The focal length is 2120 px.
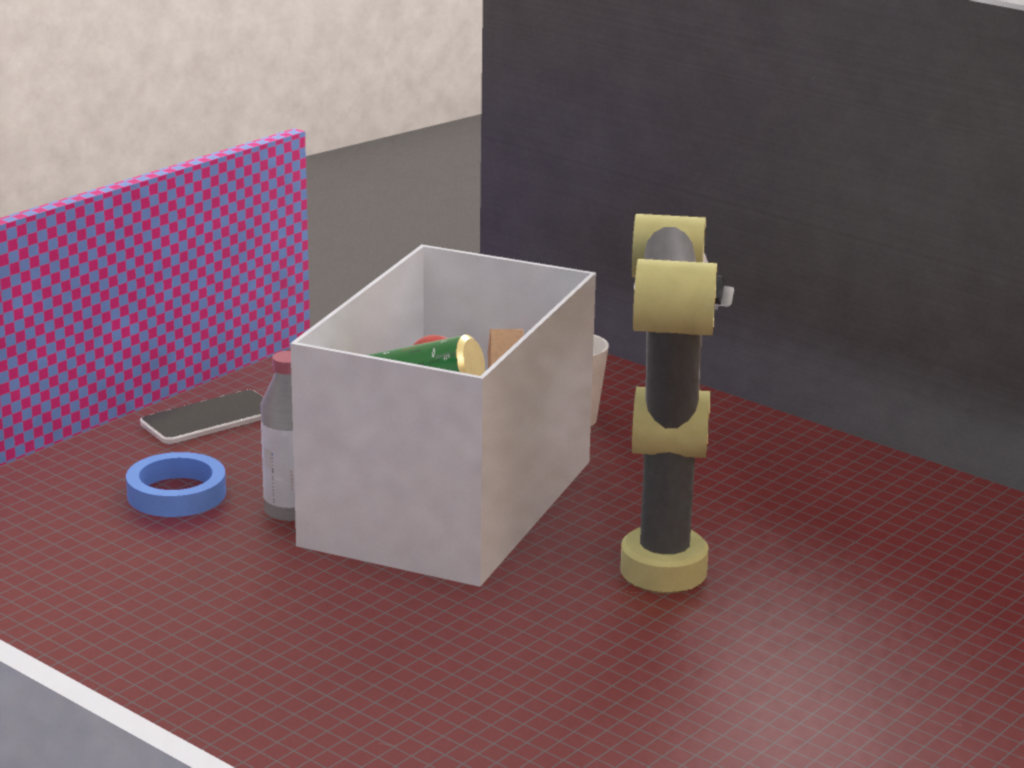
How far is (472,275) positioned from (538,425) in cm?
22.2

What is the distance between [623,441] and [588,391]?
0.383 feet

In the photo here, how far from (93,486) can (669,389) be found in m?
0.66

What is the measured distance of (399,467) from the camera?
2.03m

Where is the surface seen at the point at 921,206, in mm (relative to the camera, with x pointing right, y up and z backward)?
(458, 198, -2369)

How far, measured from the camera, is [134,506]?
2.19 metres

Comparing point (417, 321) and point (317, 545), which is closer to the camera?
point (317, 545)

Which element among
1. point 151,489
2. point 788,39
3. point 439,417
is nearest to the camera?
point 439,417

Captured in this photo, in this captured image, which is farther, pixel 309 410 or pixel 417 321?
pixel 417 321

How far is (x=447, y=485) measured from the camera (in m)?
2.02

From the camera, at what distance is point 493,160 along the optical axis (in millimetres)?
2768

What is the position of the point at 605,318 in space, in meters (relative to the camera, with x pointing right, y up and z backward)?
(0.120, 0.084, -2.725)

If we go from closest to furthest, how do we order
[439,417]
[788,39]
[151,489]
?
[439,417] < [151,489] < [788,39]

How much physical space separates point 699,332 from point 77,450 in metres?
0.79

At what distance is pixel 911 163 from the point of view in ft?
7.75

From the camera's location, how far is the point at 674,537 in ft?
6.68

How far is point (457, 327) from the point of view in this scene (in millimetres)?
2300

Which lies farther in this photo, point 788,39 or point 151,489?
point 788,39

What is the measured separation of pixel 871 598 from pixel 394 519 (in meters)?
0.47

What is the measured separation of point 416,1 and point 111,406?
359.2cm

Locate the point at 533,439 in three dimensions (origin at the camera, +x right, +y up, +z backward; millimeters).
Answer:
(22, -56, -2121)

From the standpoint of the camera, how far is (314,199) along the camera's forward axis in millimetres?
5658

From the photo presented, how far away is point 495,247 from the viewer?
9.229 ft
